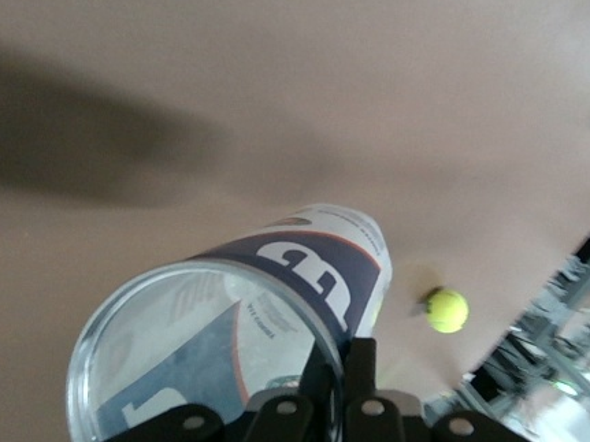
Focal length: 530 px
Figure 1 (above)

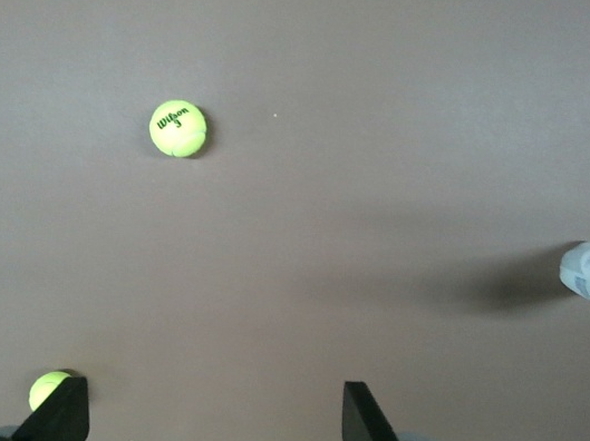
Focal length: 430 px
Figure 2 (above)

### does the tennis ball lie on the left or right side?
Left.

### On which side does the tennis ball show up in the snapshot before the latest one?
Right.

